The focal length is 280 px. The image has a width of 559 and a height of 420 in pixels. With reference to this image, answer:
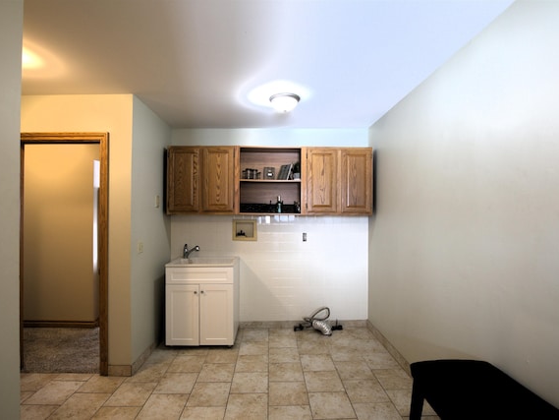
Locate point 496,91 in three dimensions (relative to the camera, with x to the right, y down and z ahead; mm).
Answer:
(1277, -693, 1661)

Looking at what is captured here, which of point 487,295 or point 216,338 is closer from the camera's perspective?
point 487,295

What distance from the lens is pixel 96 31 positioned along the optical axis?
1.76 meters

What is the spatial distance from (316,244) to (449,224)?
1.93m

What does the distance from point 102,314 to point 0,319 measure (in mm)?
1714

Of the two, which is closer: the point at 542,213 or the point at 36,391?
the point at 542,213

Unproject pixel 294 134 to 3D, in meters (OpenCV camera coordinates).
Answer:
(0.20, -1.03, 3.84)

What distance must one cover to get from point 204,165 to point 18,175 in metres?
2.31

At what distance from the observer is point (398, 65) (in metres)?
2.18

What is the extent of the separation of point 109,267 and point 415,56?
3.14 metres

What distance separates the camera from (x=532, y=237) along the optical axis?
1.42 meters

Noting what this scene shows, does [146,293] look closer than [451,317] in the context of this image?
No

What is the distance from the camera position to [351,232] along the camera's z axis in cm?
386

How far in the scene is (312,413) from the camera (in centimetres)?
213

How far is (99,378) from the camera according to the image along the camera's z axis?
103 inches

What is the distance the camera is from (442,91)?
7.18 feet

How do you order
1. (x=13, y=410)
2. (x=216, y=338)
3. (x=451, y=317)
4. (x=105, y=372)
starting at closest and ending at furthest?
(x=13, y=410) < (x=451, y=317) < (x=105, y=372) < (x=216, y=338)

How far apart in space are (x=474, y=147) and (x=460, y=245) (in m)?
0.68

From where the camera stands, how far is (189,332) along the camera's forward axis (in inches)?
126

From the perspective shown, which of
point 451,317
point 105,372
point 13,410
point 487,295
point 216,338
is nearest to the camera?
point 13,410

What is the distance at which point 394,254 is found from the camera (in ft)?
10.0

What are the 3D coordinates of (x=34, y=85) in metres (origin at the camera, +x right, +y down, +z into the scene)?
(-2.15, -1.09, 2.45)

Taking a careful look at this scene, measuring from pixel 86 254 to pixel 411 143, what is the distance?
4.30 m
